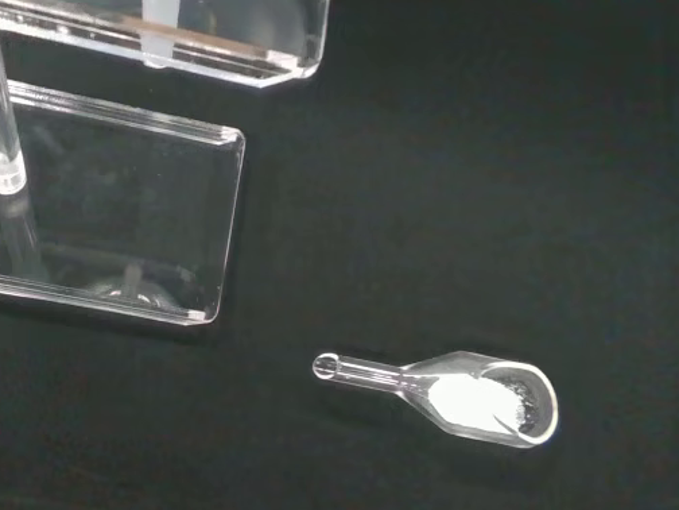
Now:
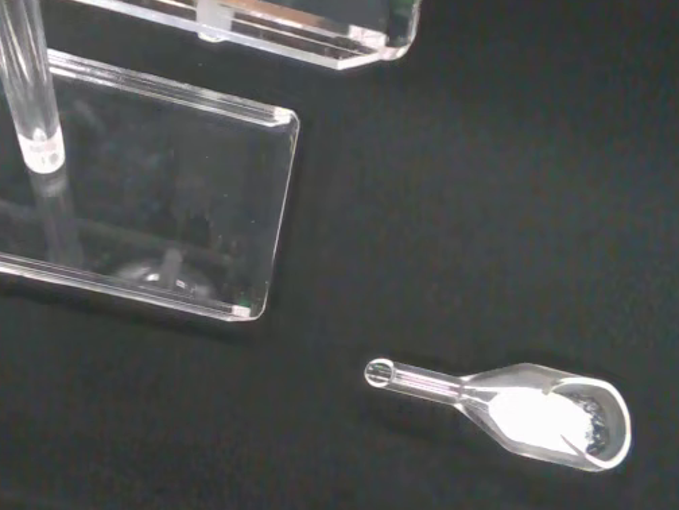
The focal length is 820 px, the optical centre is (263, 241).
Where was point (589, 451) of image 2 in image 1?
[521, 429]
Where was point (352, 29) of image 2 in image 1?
[269, 53]
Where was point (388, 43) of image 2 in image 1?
[300, 64]
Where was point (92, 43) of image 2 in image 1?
[48, 73]
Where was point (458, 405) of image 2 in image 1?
[399, 392]
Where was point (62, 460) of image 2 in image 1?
[33, 460]
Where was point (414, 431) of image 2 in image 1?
[360, 418]
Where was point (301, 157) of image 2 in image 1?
[247, 171]
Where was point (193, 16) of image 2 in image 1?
[138, 47]
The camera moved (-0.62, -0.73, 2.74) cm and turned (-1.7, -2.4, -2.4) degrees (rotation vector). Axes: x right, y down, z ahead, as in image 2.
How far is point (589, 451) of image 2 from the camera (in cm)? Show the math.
Same point in image 1: (521, 429)
Lens distortion: small
Corrected for the turn = (521, 429) rotated by (1.7, 2.4, 2.4) degrees = (550, 417)
Disparity in x = 550 - 589 = -39 px
Pixels from centre = 550 - 263 = 287 px
Depth = (focal length * move right - pixels from centre * move ahead) / disparity = (820 * (-0.62) - 287 * 2.74) / (-39) = (-508.4 - 786.38) / (-39) = -1294.78 / (-39) = 33.2 cm
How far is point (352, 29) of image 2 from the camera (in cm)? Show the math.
Same point in image 1: (269, 53)
Lens distortion: small
Corrected for the turn = (269, 53) rotated by (1.7, 2.4, 2.4) degrees = (312, 28)
Disparity in x = 312 - 352 = -40 px
Pixels from centre = 312 - 263 = 49 px
Depth = (focal length * move right - pixels from centre * move ahead) / disparity = (820 * (-0.62) - 49 * 2.74) / (-40) = (-508.4 - 134.26) / (-40) = -642.66 / (-40) = 16.1 cm
